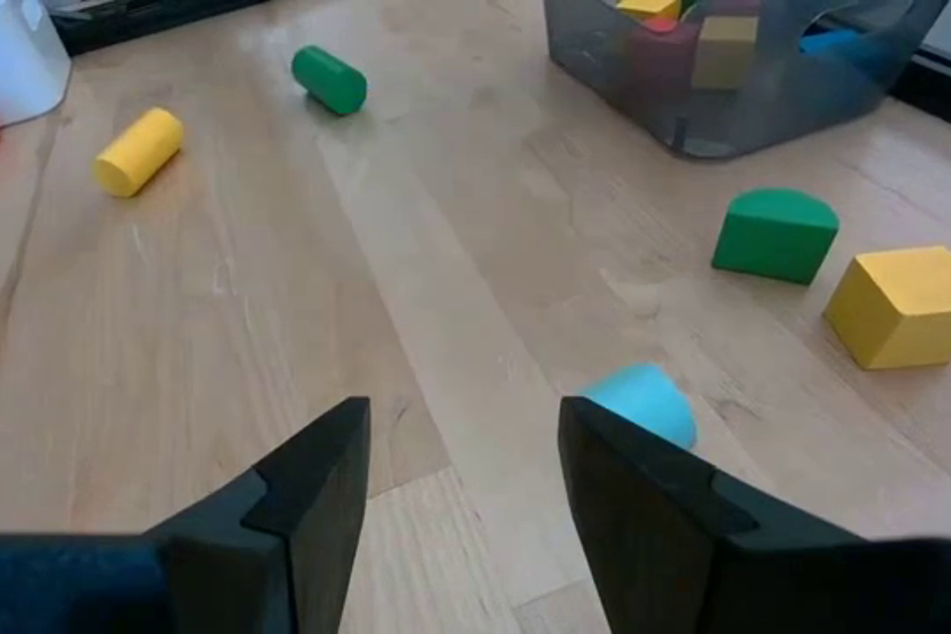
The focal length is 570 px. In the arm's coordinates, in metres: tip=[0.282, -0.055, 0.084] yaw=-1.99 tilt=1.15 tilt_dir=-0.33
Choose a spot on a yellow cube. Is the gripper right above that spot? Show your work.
Yellow cube: at (902, 303)
Going straight down, the gripper lands at: (504, 589)
Offset right in the image ≈ 0.140 m
Offset up in the image ≈ 0.071 m
Image right, in the arm's axes = (cos(yaw), sin(yaw)) = (cos(-1.99), sin(-1.99)) = (-0.407, -0.913)
Image up, in the arm's axes = (-sin(yaw), cos(yaw)) = (0.913, -0.407)
Move = offset right · image right + offset up · image up = 0.140 · (-0.407, -0.913) + 0.071 · (0.913, -0.407) = (0.008, -0.157) m
New position = tip + move = (0.282, -0.055) + (0.008, -0.157) = (0.290, -0.212) m
Distance to move = √(0.008² + (-0.157)²) = 0.157 m
Lined up (within 0.02 m)? 0.157 ≥ 0.02, so no
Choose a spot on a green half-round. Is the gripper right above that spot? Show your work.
Green half-round: at (775, 236)
Going straight down, the gripper lands at: (504, 589)
Offset right in the image ≈ 0.123 m
Offset up in the image ≈ 0.119 m
Image right, in the arm's axes = (cos(yaw), sin(yaw)) = (cos(-1.99), sin(-1.99)) = (-0.407, -0.913)
Image up, in the arm's axes = (-sin(yaw), cos(yaw)) = (0.913, -0.407)
Move = offset right · image right + offset up · image up = 0.123 · (-0.407, -0.913) + 0.119 · (0.913, -0.407) = (0.059, -0.161) m
New position = tip + move = (0.282, -0.055) + (0.059, -0.161) = (0.341, -0.216) m
Distance to move = √(0.059² + (-0.161)²) = 0.171 m
Lined up (within 0.02 m)? 0.171 ≥ 0.02, so no
